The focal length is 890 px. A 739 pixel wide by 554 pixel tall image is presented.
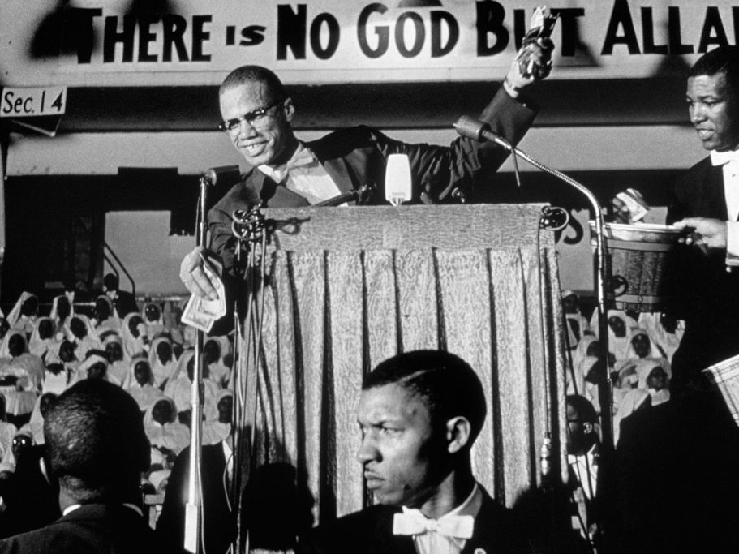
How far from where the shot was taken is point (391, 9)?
199 inches

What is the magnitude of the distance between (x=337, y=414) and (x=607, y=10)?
3.65m

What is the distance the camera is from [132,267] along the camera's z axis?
7178mm

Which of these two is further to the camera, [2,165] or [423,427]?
[2,165]

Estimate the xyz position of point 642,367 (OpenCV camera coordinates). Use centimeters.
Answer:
(218, 72, 712)

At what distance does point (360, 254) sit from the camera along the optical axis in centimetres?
250

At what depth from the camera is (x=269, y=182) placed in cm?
320

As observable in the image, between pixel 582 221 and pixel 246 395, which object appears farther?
pixel 582 221

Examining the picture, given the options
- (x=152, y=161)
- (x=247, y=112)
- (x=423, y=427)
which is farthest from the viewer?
(x=152, y=161)

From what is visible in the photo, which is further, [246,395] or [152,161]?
[152,161]

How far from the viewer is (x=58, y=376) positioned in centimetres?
750

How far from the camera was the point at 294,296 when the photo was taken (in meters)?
2.48

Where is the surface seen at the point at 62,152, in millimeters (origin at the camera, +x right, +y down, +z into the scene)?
(-2215, -900, 6413)

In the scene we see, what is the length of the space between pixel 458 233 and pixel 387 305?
287 mm

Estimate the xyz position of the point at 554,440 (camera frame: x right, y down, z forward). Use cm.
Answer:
(49, 43, 234)

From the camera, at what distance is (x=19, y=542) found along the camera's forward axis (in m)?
1.87

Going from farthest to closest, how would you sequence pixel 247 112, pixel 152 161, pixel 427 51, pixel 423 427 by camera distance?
pixel 152 161 > pixel 427 51 > pixel 247 112 > pixel 423 427

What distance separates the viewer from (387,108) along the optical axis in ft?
19.5

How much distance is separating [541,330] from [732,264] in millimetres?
760

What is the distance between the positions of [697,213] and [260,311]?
5.43 feet

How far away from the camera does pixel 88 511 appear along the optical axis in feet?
6.50

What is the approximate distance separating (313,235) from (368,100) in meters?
3.47

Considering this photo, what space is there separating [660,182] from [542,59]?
391 centimetres
